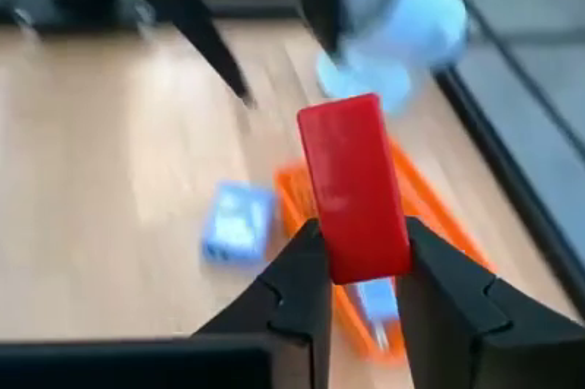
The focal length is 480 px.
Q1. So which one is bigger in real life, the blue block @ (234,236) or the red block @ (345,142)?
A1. blue block

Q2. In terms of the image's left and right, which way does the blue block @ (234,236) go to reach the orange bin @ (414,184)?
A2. right

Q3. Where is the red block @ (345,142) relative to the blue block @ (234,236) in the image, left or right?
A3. right

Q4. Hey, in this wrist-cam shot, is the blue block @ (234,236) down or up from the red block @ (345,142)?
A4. down

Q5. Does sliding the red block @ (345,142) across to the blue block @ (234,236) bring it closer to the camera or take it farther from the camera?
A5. farther

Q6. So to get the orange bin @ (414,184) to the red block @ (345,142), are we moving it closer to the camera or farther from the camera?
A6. closer

